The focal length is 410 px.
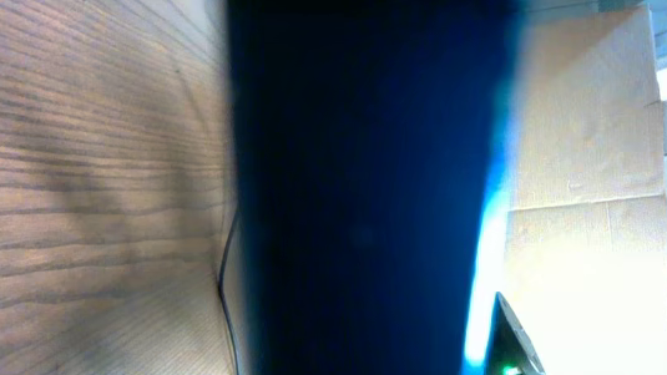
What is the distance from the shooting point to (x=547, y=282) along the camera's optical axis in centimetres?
91.3

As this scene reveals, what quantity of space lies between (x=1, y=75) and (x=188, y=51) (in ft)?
0.702

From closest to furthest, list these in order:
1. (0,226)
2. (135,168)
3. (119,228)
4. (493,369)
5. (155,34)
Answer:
1. (0,226)
2. (493,369)
3. (119,228)
4. (135,168)
5. (155,34)

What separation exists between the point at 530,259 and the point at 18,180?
3.149 ft

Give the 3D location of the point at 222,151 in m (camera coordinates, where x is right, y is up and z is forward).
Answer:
(-0.122, 0.039, 0.452)

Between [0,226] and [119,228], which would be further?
[119,228]

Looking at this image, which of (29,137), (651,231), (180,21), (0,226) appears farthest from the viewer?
(651,231)

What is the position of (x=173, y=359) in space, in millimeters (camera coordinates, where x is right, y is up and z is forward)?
(-122, -132, 310)

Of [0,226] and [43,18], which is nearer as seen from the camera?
[0,226]

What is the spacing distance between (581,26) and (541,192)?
378 mm

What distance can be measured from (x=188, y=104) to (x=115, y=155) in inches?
4.97

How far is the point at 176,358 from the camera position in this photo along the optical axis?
1.029ft

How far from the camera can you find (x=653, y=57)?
33.68 inches

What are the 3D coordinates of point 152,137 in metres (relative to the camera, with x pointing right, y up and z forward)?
(-0.139, 0.038, 0.318)

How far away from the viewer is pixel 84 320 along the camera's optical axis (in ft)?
0.747

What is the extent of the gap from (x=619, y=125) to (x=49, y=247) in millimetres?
1036

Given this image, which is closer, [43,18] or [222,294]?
[43,18]

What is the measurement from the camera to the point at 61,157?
8.89 inches

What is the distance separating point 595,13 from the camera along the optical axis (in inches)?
34.58

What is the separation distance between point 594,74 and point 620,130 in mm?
138

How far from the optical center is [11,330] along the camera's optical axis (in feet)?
0.609

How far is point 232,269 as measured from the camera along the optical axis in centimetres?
43.8

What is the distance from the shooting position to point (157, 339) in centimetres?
29.3
